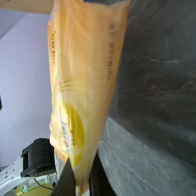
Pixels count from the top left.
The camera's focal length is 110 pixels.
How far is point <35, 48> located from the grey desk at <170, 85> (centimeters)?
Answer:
I'd say 57.4 cm.
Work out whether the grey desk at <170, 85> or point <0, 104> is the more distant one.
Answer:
Point <0, 104> is the farther one.
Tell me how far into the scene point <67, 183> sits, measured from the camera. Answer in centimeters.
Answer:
Approximately 5.9 cm.
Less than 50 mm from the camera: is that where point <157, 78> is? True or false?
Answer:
False
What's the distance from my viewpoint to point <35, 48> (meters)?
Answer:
0.486 m, roughly.
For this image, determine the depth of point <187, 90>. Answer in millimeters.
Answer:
Its depth is about 78 mm.
